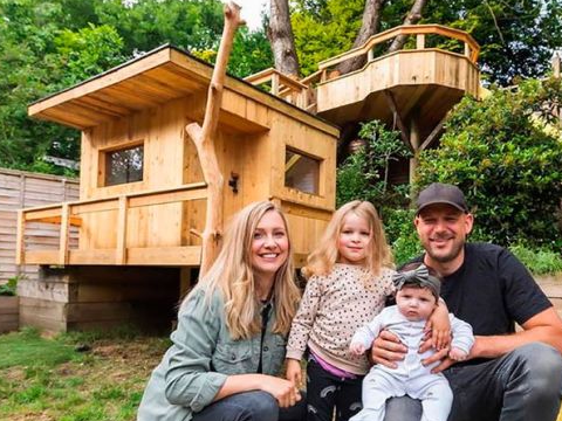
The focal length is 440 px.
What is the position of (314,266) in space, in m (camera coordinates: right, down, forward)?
(0.18, 0.29, 2.22)

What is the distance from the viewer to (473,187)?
5.18 metres

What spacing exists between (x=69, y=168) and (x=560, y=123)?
47.9ft

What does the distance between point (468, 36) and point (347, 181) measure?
13.5 feet

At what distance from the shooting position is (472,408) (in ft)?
5.97

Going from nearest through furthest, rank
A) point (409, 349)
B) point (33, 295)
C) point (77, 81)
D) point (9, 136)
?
point (409, 349), point (33, 295), point (9, 136), point (77, 81)

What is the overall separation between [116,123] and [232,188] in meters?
2.32

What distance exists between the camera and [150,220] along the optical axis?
20.6 feet

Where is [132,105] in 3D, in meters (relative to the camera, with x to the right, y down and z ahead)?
(-2.29, -1.62, 7.69)

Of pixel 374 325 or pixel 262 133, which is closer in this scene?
pixel 374 325

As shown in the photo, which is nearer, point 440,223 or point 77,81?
point 440,223

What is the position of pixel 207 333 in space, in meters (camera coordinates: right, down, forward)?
(-0.32, 0.56, 1.98)

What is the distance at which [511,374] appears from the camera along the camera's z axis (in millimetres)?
1684

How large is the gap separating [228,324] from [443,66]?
8288mm

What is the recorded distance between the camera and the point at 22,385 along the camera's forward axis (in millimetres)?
4727

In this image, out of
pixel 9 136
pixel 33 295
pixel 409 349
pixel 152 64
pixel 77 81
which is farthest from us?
pixel 77 81

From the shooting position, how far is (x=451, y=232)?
216 centimetres

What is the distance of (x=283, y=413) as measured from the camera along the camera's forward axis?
2039 millimetres

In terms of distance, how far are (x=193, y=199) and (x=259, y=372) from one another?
12.5 feet

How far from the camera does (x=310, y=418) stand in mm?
2002

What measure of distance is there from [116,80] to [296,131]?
2744 mm

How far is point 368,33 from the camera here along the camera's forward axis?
36.7ft

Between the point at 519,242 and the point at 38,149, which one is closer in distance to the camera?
the point at 519,242
